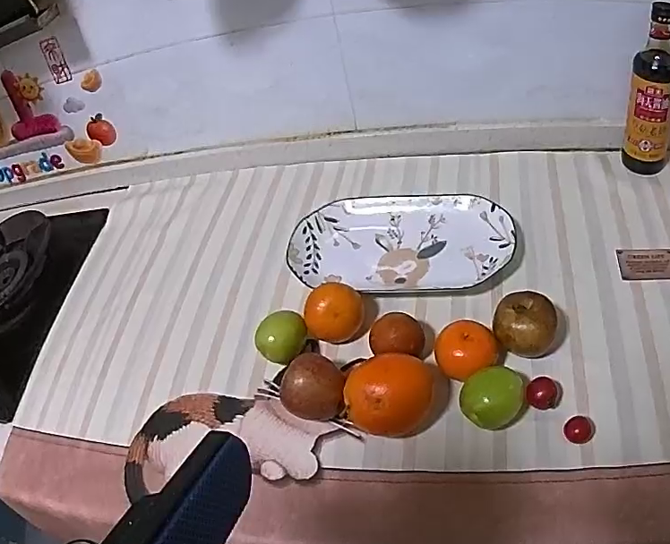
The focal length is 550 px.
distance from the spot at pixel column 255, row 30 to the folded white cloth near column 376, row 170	No folded white cloth visible
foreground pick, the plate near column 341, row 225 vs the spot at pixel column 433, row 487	The spot at pixel column 433, row 487
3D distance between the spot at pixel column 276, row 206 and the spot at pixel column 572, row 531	57.3 centimeters
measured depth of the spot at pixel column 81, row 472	57.1 centimeters
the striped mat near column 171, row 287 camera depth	73.2 centimeters
